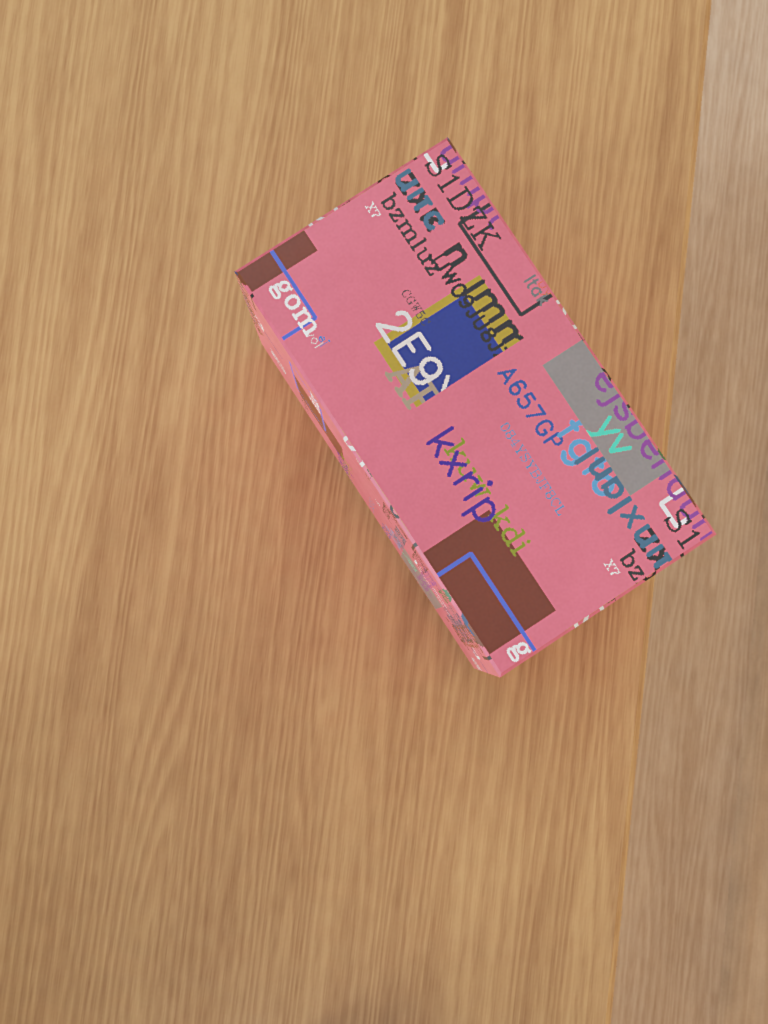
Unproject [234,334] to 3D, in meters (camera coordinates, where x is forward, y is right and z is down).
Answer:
(0.385, -0.045, -0.054)

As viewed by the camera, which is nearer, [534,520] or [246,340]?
[534,520]

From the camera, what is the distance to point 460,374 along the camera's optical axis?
11.98 inches

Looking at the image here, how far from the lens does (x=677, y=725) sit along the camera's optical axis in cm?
125.7

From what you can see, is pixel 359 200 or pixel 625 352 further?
pixel 625 352

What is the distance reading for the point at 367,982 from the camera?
36.7 cm

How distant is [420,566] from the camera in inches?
12.74

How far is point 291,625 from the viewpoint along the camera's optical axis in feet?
1.235

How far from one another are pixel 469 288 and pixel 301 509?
10.1cm

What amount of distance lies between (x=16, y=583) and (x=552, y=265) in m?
0.187

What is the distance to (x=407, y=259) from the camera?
0.307 meters

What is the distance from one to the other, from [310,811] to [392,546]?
8.1cm

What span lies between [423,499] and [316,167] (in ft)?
0.455

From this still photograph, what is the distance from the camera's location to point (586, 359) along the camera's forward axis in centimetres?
30.5

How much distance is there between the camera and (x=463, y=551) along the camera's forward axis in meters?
0.300

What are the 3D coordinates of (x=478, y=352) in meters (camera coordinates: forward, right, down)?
(0.305, 0.023, -0.038)
